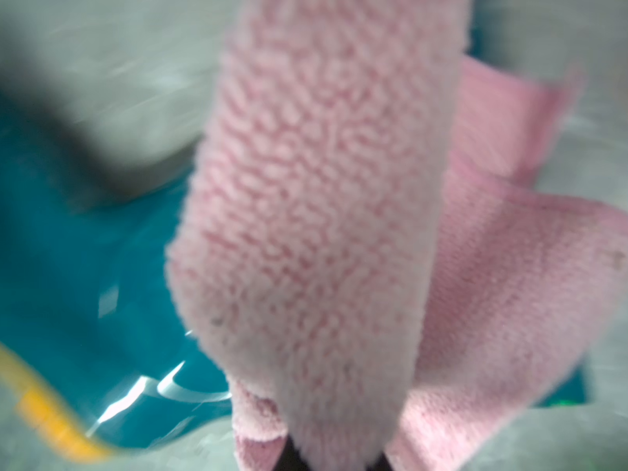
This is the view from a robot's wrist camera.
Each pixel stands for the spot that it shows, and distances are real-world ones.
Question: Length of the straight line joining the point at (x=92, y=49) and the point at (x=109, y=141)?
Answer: Just about 4.7 cm.

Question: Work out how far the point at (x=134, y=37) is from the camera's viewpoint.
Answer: The depth is 14.4 cm.

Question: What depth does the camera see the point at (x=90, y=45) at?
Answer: It's 15.4 cm away.

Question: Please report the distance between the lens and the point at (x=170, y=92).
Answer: Depth: 14.5 cm.

